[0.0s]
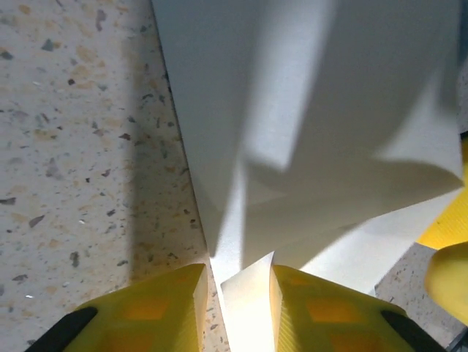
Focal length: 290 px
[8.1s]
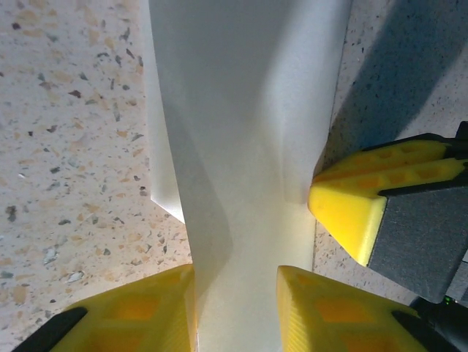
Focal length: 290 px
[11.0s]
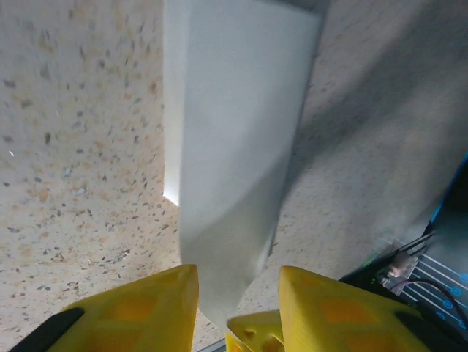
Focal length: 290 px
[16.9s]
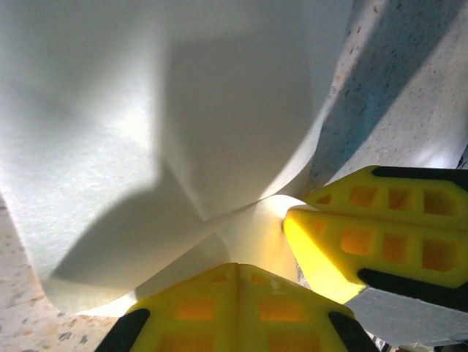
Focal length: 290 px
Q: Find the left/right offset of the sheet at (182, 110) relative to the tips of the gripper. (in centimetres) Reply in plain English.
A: Estimate: 1.3 cm to the left.
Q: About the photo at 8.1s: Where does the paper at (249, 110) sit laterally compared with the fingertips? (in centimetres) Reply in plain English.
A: I'd say 0.4 cm to the right.
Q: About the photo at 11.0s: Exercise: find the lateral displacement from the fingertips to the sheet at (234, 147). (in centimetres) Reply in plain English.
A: Close to 0.3 cm to the left.
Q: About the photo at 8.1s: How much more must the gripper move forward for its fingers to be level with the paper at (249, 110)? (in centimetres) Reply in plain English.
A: 4.4 cm.
